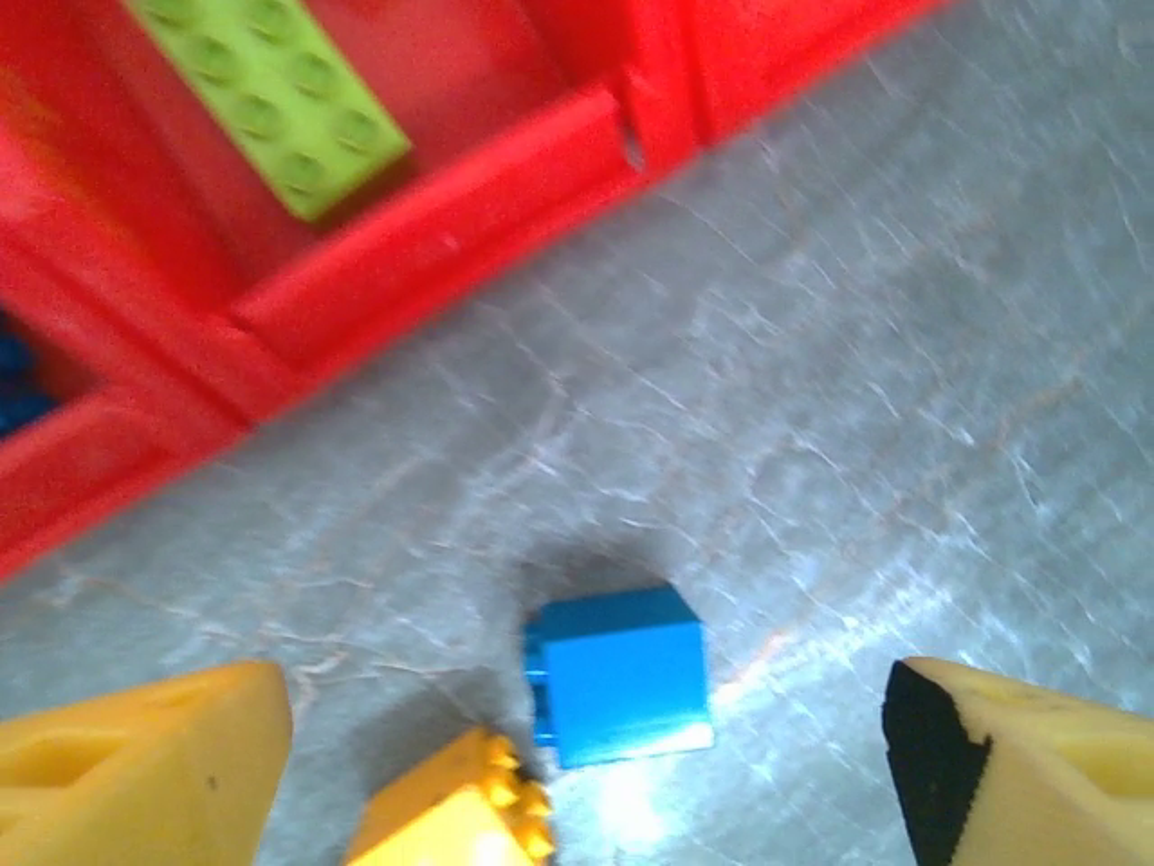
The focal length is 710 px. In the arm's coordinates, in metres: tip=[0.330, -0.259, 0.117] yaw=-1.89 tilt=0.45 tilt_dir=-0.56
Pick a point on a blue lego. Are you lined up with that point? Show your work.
Blue lego: at (617, 677)
Where the gripper would land: (540, 554)
Error right in the picture ≈ 0.016 m
Error up in the picture ≈ -0.024 m
Picture right, in the arm's axes = (cos(yaw), sin(yaw)) = (cos(-1.89), sin(-1.89)) = (-0.314, -0.949)
Picture up, in the arm's axes = (-sin(yaw), cos(yaw)) = (0.949, -0.314)
Move = error right * picture right + error up * picture up = 0.016 * (-0.314, -0.949) + (-0.024) * (0.949, -0.314) = (-0.028, -0.008) m
New position = tip + move = (0.330, -0.259) + (-0.028, -0.008) = (0.302, -0.267) m
Distance to move = sqrt((-0.028)^2 + (-0.008)^2) = 0.029 m
Lined up (within 0.02 m)? 0.029 >= 0.02, so no
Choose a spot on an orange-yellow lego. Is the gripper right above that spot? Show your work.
Orange-yellow lego: at (451, 816)
Where the gripper would land: (540, 554)
Error right in the picture ≈ -0.024 m
Error up in the picture ≈ -0.056 m
Picture right, in the arm's axes = (cos(yaw), sin(yaw)) = (cos(-1.89), sin(-1.89)) = (-0.314, -0.949)
Picture up, in the arm's axes = (-sin(yaw), cos(yaw)) = (0.949, -0.314)
Move = error right * picture right + error up * picture up = -0.024 * (-0.314, -0.949) + (-0.056) * (0.949, -0.314) = (-0.046, 0.040) m
New position = tip + move = (0.330, -0.259) + (-0.046, 0.040) = (0.284, -0.219) m
Distance to move = sqrt((-0.046)^2 + 0.040^2) = 0.061 m
Lined up (within 0.02 m)? 0.061 >= 0.02, so no
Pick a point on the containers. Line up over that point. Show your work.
Containers: at (433, 208)
Where the gripper would land: (540, 554)
Error right in the picture ≈ -0.022 m
Error up in the picture ≈ 0.080 m
Picture right, in the arm's axes = (cos(yaw), sin(yaw)) = (cos(-1.89), sin(-1.89)) = (-0.314, -0.949)
Picture up, in the arm's axes = (-sin(yaw), cos(yaw)) = (0.949, -0.314)
Move = error right * picture right + error up * picture up = -0.022 * (-0.314, -0.949) + 0.080 * (0.949, -0.314) = (0.083, -0.004) m
New position = tip + move = (0.330, -0.259) + (0.083, -0.004) = (0.413, -0.263) m
Distance to move = sqrt(0.083^2 + (-0.004)^2) = 0.083 m
Lined up before moving (within 0.02 m)? 0.083 >= 0.02, so no
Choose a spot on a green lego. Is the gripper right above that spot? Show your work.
Green lego: at (271, 100)
Where the gripper would land: (540, 554)
Error right in the picture ≈ -0.061 m
Error up in the picture ≈ 0.111 m
Picture right, in the arm's axes = (cos(yaw), sin(yaw)) = (cos(-1.89), sin(-1.89)) = (-0.314, -0.949)
Picture up, in the arm's axes = (-sin(yaw), cos(yaw)) = (0.949, -0.314)
Move = error right * picture right + error up * picture up = -0.061 * (-0.314, -0.949) + 0.111 * (0.949, -0.314) = (0.124, 0.023) m
New position = tip + move = (0.330, -0.259) + (0.124, 0.023) = (0.454, -0.236) m
Distance to move = sqrt(0.124^2 + 0.023^2) = 0.126 m
Lined up (within 0.02 m)? 0.126 >= 0.02, so no
